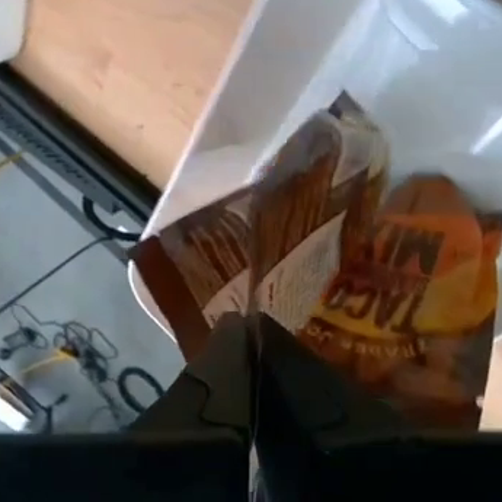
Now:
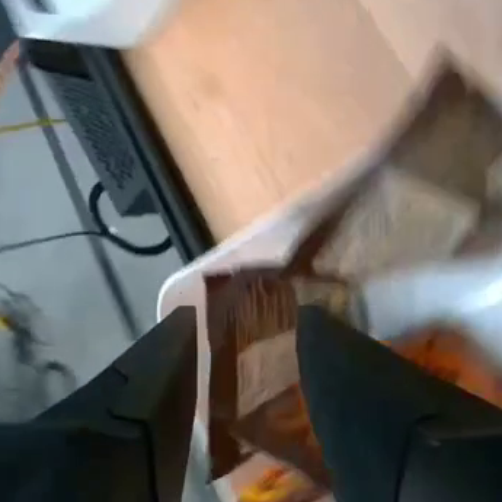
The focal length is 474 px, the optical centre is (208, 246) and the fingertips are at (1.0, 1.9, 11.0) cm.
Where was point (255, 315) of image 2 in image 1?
[206, 258]
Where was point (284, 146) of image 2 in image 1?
[189, 81]
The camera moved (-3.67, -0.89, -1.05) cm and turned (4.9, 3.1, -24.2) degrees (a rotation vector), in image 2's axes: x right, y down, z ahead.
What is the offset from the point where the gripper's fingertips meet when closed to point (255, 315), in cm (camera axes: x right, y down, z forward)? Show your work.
Same point in image 1: (206, 258)
Lens distortion: small
Corrected for the turn = (206, 258) rotated by (-4.9, -3.1, 24.2) degrees = (168, 290)
Shift in x = 168 - 255 = -87 px
Pixels from centre = 168 - 208 = -40 px
Depth = (focal length * move right - pixels from centre * move ahead) / shift = (474 * (-3.67) - (-40) * (-1.05)) / (-87) = (-1739.58 - 42) / (-87) = -1781.58 / (-87) = 20.5 cm
Right of the camera = (x - centre x) * depth / focal length = (255 - 208) * 20.5 / 474 = 2.0 cm
Down from the camera = (y - centre y) * depth / focal length = (315 - 246) * 20.5 / 474 = 3.0 cm
Offset = (right, down, depth) - fingertips = (2.0, 3.0, 20.5) - (1.0, 1.9, 11.0) = (1.0, 1.1, 9.5) cm
Would closing now pinch that exact spot? no
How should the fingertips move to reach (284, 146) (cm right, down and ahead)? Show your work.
Same point in image 1: (189, 81)
Lens distortion: small
Corrected for the turn = (189, 81) rotated by (-4.9, -3.1, 24.2) degrees = (224, 125)
Shift in x = 224 - 284 = -60 px
Pixels from centre = 224 - 208 = 16 px
Depth = (focal length * move right - pixels from centre * move ahead) / shift = (474 * (-3.67) - 16 * (-1.05)) / (-60) = (-1739.58 - (-16.8)) / (-60) = -1722.78 / (-60) = 28.7 cm
Right of the camera = (x - centre x) * depth / focal length = (284 - 208) * 28.7 / 474 = 4.6 cm
Down from the camera = (y - centre y) * depth / focal length = (146 - 246) * 28.7 / 474 = -6.1 cm
Offset = (right, down, depth) - fingertips = (4.6, -6.1, 28.7) - (1.0, 1.9, 11.0) = (3.6, -8.0, 17.7) cm
Would closing now pinch that exact spot? no
